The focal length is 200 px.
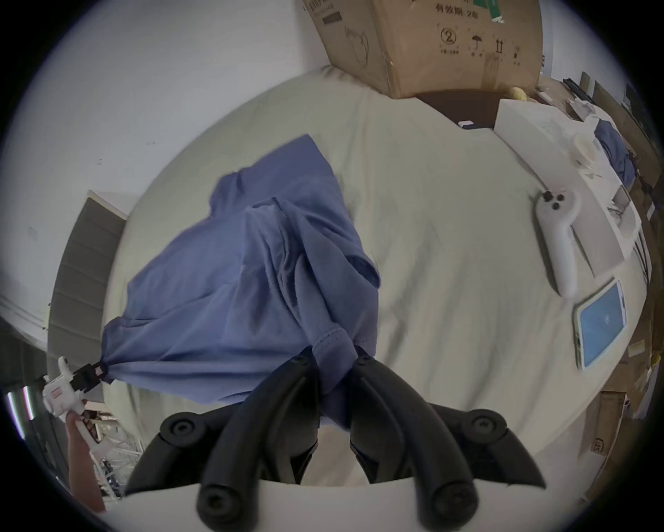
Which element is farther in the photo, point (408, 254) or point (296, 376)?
point (408, 254)

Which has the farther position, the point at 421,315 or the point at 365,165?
the point at 365,165

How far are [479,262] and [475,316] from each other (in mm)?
52

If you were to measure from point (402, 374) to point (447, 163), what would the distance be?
0.810 ft

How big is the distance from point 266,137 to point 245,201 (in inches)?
7.70

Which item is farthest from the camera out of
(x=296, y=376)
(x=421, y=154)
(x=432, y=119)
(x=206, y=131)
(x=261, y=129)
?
(x=206, y=131)

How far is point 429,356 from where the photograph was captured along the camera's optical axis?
5.63 inches

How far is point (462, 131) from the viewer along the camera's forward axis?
214 millimetres

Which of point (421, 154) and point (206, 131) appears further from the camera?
point (206, 131)

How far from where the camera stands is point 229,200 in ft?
0.953

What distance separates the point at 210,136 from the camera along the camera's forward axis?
546 mm

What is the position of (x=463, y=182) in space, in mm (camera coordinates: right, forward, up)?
(158, 187, 101)

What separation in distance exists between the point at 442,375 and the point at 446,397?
0.020 metres

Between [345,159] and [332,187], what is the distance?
2.44 inches

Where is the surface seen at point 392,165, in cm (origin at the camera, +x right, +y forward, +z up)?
(7.8, 22.3, 12.9)

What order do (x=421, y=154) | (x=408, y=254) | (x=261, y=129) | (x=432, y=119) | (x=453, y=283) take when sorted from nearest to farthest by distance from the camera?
(x=453, y=283)
(x=408, y=254)
(x=421, y=154)
(x=432, y=119)
(x=261, y=129)

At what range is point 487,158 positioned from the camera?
0.187 metres

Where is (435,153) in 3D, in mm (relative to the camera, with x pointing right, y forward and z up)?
(139, 213, 152)

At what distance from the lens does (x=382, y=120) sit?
26.8 cm

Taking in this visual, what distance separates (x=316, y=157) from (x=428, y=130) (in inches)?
7.11

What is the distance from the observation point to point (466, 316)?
0.144 meters

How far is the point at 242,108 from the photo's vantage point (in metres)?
0.572

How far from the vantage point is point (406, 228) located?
189 millimetres
